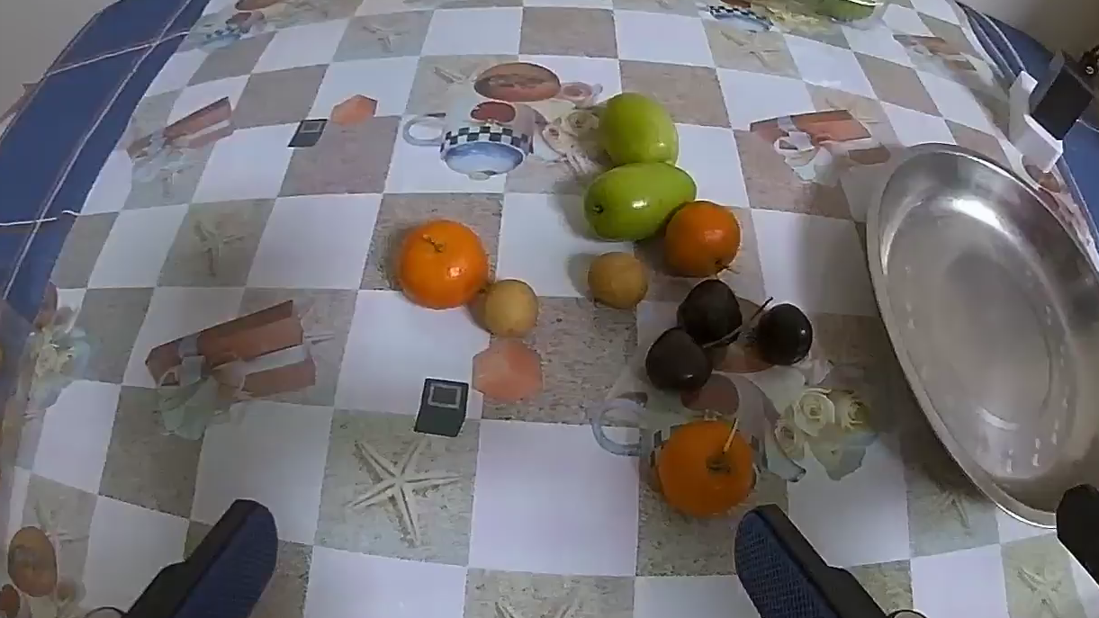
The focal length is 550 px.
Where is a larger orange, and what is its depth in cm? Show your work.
Location: (438, 259)
Opposite edges: (395, 264), (488, 264)
Apparent size = 488 - 395 = 93 px
True size ≈ 4.1 cm
Depth = focal length × true size / apparent size = 550 × 4.1 / 93 = 24.2 cm
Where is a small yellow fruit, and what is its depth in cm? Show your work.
Location: (508, 308)
Opposite edges: (481, 308), (537, 308)
Apparent size = 537 - 481 = 56 px
True size ≈ 2.4 cm
Depth = focal length × true size / apparent size = 550 × 2.4 / 56 = 23.6 cm
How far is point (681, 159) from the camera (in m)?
0.289
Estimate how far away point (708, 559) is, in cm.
20.1
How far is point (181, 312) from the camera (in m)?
0.270
